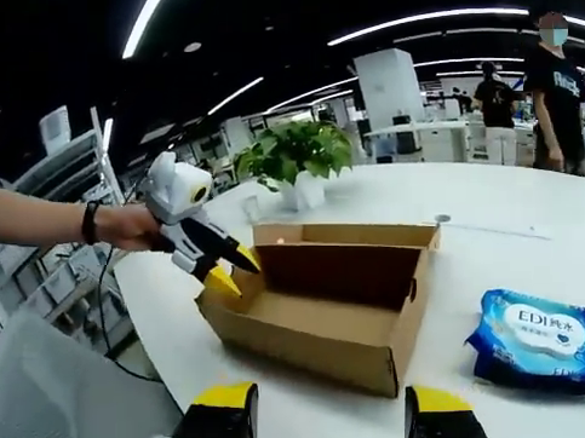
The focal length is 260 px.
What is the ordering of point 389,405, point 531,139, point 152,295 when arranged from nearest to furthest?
point 389,405, point 152,295, point 531,139

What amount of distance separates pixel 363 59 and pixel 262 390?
610.6 centimetres

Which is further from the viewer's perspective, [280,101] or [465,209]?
[280,101]

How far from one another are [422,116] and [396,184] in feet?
16.78

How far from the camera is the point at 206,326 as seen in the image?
42.2 cm

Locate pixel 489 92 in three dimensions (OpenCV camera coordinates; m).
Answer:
(1.866, -1.424, 1.797)

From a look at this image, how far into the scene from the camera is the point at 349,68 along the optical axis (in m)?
5.29

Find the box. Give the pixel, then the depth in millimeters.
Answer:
[332,306], 360 millimeters

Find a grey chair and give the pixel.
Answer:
[41,403]

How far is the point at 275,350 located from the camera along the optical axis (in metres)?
0.27

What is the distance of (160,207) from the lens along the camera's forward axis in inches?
11.26

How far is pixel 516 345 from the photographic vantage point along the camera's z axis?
146mm

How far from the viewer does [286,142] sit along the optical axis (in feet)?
2.39

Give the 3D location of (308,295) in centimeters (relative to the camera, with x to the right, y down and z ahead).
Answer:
(2.5, 12.5, 40.5)

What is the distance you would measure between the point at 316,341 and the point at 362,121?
19.757ft

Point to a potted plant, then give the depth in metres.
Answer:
(296, 149), 0.741 metres

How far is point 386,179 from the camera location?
36.20 inches

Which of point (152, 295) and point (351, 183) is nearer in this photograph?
point (152, 295)

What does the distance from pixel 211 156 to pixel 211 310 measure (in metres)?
6.24

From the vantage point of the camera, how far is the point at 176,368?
0.34 m
